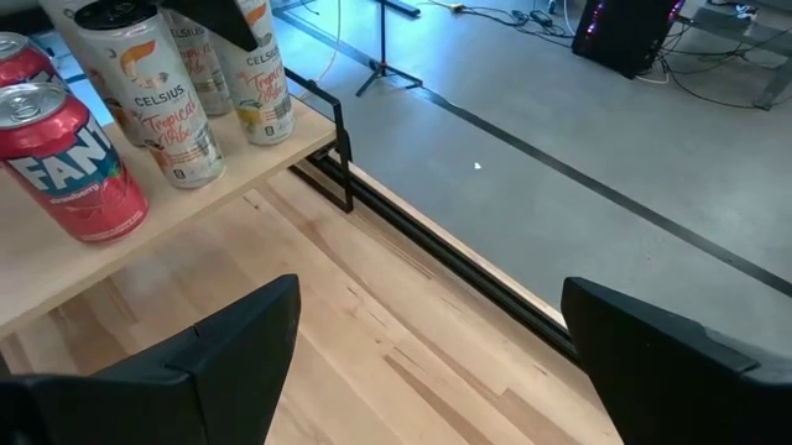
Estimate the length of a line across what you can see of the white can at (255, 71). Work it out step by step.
Actual size ≈ 5.3 cm
Endpoints: (227, 78), (282, 65)
Size in the image = √((282 − 227)² + (78 − 65)²) = 57 px
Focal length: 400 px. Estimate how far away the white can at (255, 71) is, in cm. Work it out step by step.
Distance from the camera = focal length × actual size ÷ size in the image = 400 × 5.3 ÷ 57 = 37.2 cm
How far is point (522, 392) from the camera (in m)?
0.414
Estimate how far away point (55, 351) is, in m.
0.430
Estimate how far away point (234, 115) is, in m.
0.466
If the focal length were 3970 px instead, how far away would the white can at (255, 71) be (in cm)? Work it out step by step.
Distance from the camera = focal length × actual size ÷ size in the image = 3970 × 5.3 ÷ 57 = 369.1 cm
